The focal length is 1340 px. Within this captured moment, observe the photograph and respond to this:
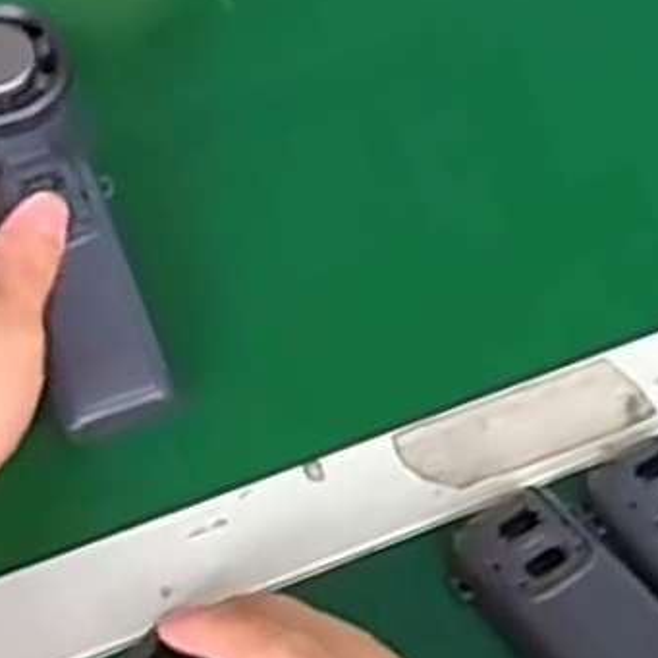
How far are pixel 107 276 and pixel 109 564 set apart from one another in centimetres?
10.5

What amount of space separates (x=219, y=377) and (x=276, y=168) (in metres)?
0.11

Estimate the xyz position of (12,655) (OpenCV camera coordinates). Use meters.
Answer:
(-0.098, 0.101, 0.421)

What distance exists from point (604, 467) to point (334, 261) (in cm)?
27.6

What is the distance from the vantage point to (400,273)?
2.234ft

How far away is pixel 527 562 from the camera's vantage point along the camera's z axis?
1.361 feet

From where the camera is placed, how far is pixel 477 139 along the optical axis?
661mm

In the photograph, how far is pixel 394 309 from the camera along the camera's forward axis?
0.68 metres

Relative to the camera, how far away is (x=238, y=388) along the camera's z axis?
0.69 metres

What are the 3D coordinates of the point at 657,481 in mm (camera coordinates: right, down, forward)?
(106, 49, 428)

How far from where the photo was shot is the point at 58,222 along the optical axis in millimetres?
470

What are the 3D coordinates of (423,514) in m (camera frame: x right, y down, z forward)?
(0.032, 0.062, 0.446)

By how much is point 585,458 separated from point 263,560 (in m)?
0.12

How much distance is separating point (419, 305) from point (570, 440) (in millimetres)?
229

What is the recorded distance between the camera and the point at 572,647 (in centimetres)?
40.1

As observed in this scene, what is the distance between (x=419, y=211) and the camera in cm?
67.7

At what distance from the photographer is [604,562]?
1.351 ft
